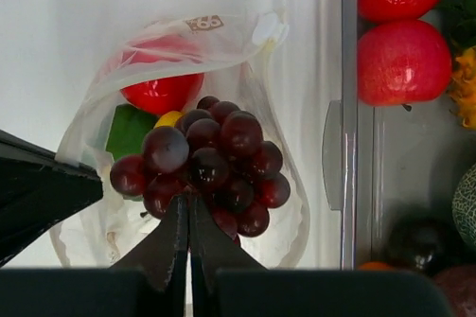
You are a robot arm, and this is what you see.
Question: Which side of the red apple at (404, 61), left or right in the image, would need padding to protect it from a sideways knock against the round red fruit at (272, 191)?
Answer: Left.

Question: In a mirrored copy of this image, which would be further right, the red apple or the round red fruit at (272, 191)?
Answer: The round red fruit.

